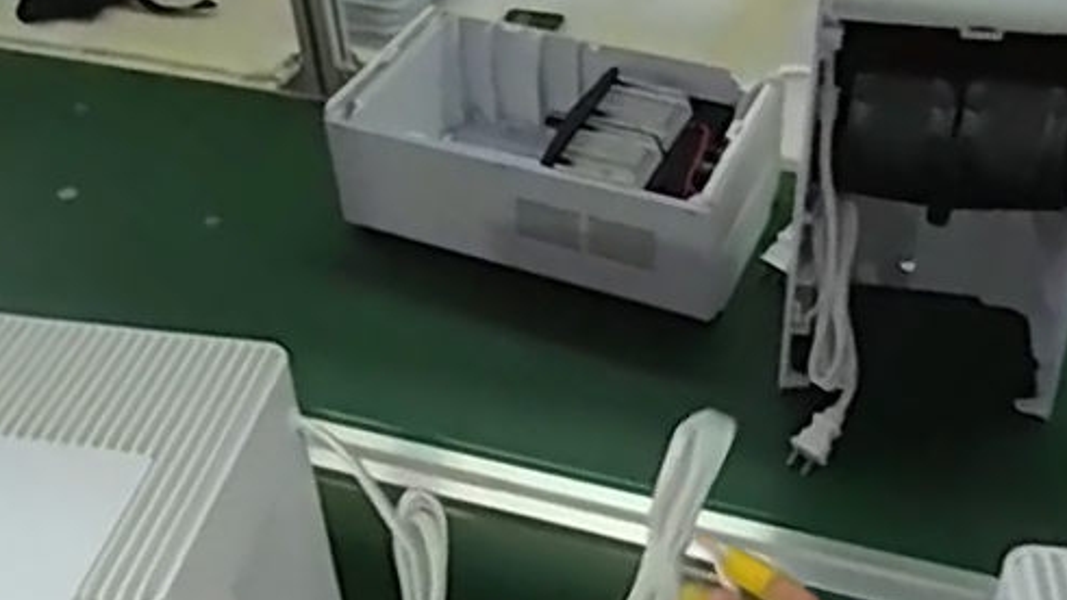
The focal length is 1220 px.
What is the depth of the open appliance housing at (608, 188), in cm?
107.0
